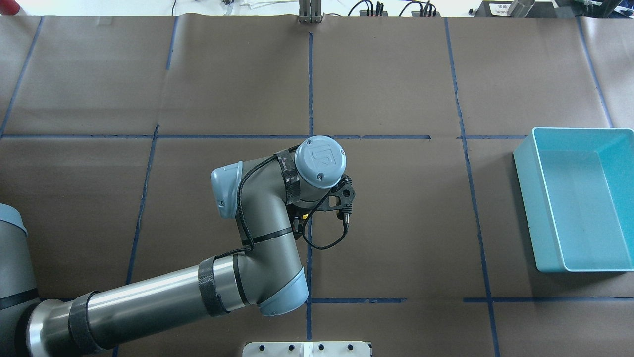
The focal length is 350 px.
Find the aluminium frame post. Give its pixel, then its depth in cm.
(304, 8), 98.6 cm
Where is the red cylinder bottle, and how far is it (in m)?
(7, 7), 1.141 m
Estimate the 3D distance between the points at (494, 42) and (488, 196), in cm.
48.4
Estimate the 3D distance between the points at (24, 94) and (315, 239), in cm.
87.8
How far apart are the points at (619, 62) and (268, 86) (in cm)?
100.2
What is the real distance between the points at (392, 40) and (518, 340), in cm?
82.7
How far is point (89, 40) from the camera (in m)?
1.00
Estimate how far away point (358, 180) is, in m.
0.86
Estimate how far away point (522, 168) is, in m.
0.84
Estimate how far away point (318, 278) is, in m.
0.77
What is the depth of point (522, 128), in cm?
91.1
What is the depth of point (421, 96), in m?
0.94
